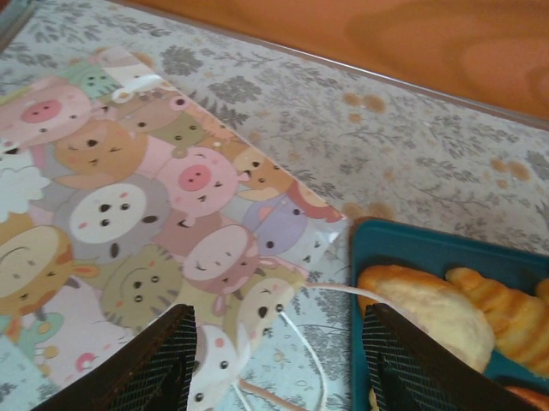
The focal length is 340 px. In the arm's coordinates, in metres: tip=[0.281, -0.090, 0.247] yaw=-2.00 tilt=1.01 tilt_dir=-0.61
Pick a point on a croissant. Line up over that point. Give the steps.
Croissant: pixel (517, 316)
Spot straight below the gripper: (225, 360)
Error right in the picture ≈ 0.307 m
Error up in the picture ≈ 0.053 m
Picture right, in the arm's axes = (cos(yaw), sin(yaw)) = (cos(-2.00), sin(-2.00)) = (-0.416, -0.909)
Picture up, in the arm's axes = (-sin(yaw), cos(yaw)) = (0.909, -0.416)
Move = error right · picture right + error up · picture up = 0.307 · (-0.416, -0.909) + 0.053 · (0.909, -0.416) = (-0.080, -0.301) m
Target = tip + move = (0.281, -0.090) + (-0.080, -0.301) = (0.201, -0.391) m
Distance to move = √((-0.080)² + (-0.301)²) = 0.311 m
Lined up already (within 0.02 m)? 0.311 ≥ 0.02, so no
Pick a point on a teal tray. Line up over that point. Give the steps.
Teal tray: pixel (380, 241)
Spot straight below the gripper: (225, 360)
Error right in the picture ≈ 0.191 m
Error up in the picture ≈ 0.145 m
Picture right, in the arm's axes = (cos(yaw), sin(yaw)) = (cos(-2.00), sin(-2.00)) = (-0.416, -0.909)
Picture up, in the arm's axes = (-sin(yaw), cos(yaw)) = (0.909, -0.416)
Move = error right · picture right + error up · picture up = 0.191 · (-0.416, -0.909) + 0.145 · (0.909, -0.416) = (0.052, -0.234) m
Target = tip + move = (0.281, -0.090) + (0.052, -0.234) = (0.333, -0.324) m
Distance to move = √(0.052² + (-0.234)²) = 0.240 m
Lined up already (within 0.02 m)? 0.240 ≥ 0.02, so no
